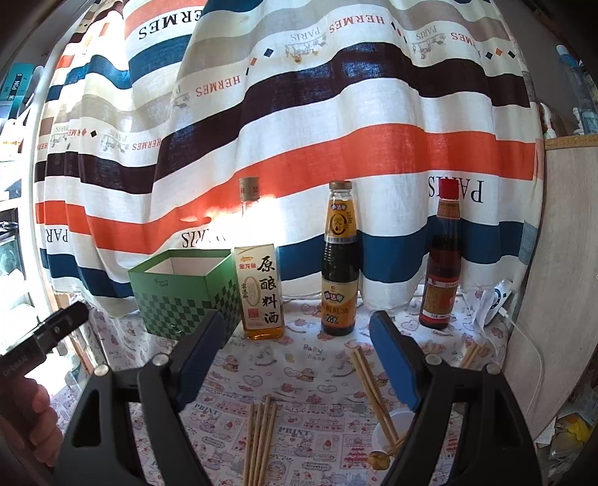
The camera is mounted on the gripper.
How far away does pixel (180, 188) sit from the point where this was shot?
Around 13.5in.

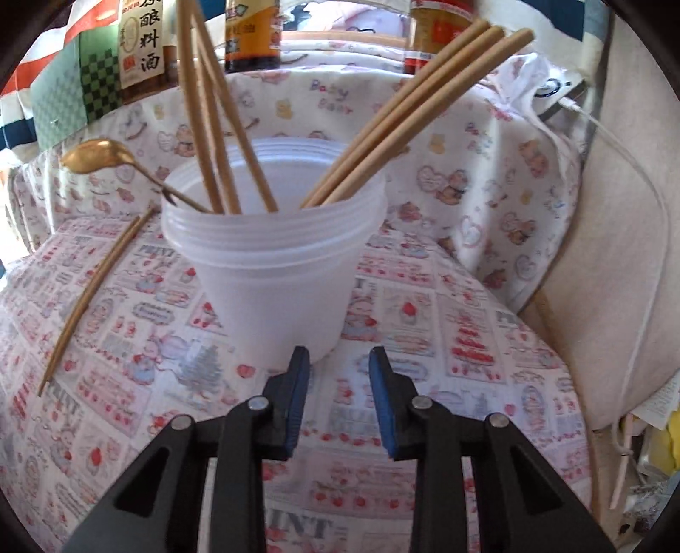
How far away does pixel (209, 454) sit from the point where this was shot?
Around 2.4in.

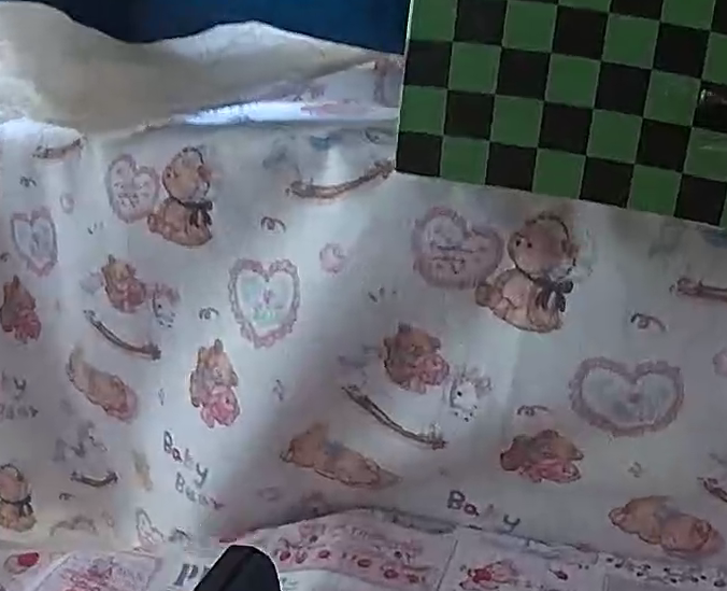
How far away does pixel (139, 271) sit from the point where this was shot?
Around 10.2in.

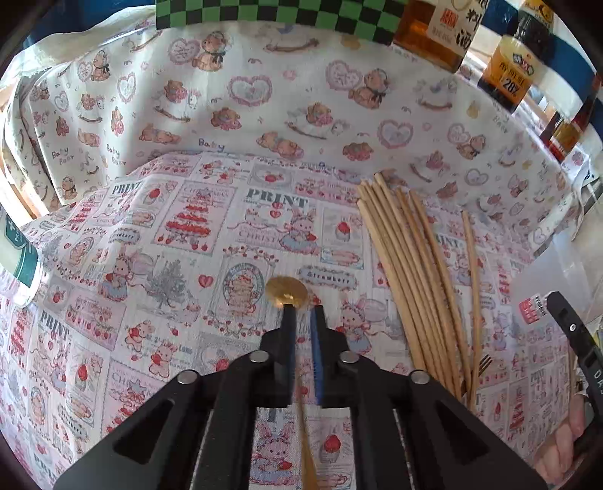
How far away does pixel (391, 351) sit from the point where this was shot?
Around 5.6in.

